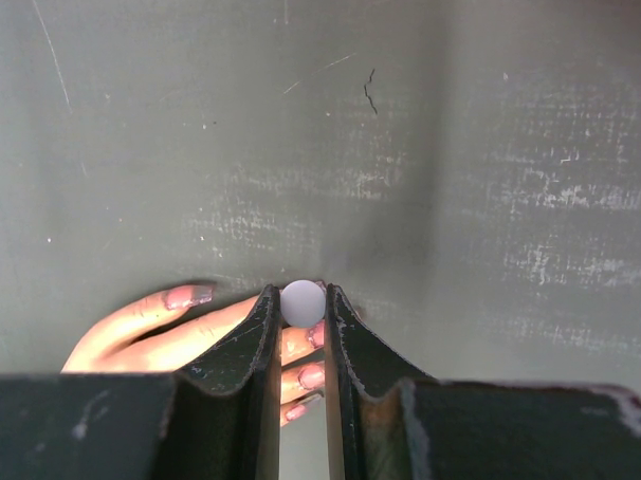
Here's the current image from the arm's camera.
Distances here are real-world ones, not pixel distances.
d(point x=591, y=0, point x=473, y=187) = 2.6 in
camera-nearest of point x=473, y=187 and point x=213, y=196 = Point x=473, y=187
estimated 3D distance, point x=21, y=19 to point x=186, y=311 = 6.5 in
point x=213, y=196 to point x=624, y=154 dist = 6.3 in
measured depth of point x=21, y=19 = 7.9 in
